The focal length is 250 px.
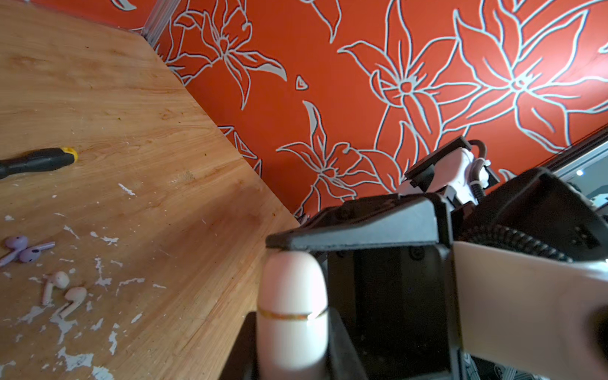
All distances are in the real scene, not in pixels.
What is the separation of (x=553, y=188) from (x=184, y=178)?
1.732ft

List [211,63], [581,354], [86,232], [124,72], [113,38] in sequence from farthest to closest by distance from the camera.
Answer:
[211,63]
[113,38]
[124,72]
[86,232]
[581,354]

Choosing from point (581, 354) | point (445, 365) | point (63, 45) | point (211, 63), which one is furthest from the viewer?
point (211, 63)

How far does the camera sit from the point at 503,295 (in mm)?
111

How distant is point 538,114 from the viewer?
2.075ft

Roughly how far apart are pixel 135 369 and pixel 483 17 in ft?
2.910

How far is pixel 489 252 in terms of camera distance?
11.7 cm

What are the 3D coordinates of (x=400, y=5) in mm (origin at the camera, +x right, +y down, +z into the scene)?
(235, -425, 616)

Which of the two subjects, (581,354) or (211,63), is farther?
(211,63)

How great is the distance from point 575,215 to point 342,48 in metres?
0.638

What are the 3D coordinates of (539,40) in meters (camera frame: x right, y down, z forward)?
(0.533, -0.319, 0.588)

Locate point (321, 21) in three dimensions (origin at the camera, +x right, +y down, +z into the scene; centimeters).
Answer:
(4.5, -42.5, 66.1)

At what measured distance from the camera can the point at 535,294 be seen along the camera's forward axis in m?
0.103

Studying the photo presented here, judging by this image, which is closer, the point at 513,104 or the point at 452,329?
the point at 452,329

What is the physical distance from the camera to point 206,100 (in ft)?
2.604

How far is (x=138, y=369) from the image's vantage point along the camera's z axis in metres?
0.278

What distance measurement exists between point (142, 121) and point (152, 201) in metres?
0.195

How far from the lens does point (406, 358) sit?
12.2 centimetres

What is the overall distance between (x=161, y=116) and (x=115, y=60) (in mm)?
161

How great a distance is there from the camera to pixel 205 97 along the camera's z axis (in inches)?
31.19

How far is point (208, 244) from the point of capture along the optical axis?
1.491ft

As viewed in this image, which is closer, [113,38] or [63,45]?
[63,45]

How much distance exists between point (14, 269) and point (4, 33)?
394 millimetres
